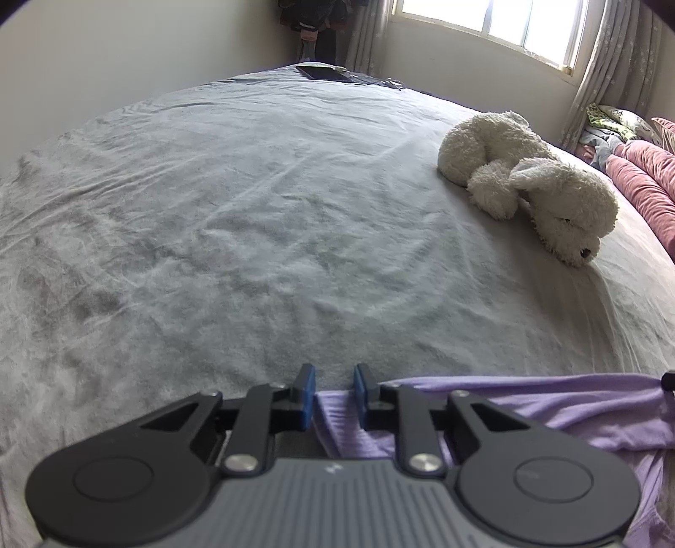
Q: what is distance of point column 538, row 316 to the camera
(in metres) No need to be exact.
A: 0.23m
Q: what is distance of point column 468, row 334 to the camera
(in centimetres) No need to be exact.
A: 20cm
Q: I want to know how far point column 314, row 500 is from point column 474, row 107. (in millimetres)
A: 2473mm
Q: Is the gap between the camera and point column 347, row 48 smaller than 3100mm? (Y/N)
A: Y
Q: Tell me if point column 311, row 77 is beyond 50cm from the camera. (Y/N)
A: Y
